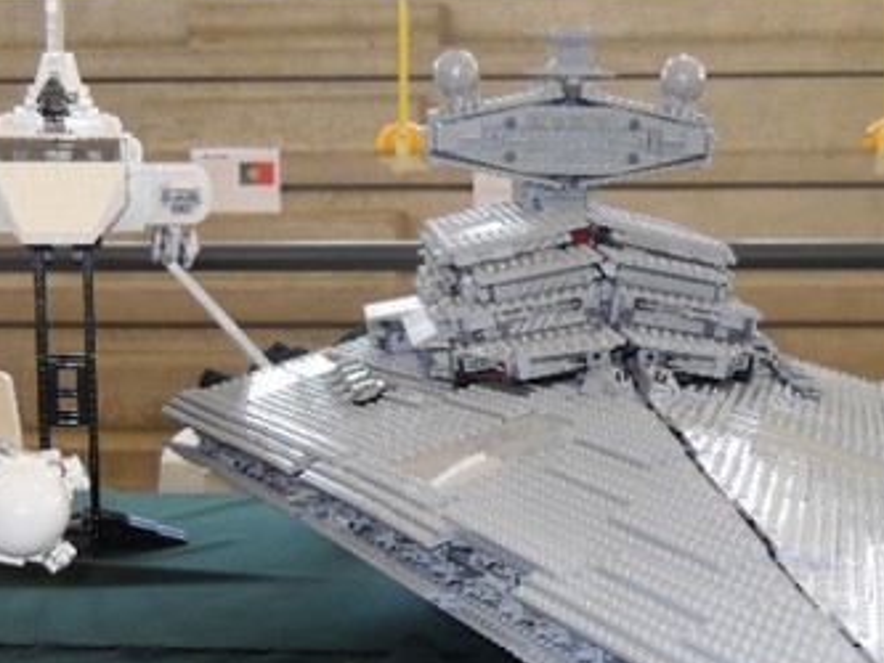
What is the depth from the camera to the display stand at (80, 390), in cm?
141.7
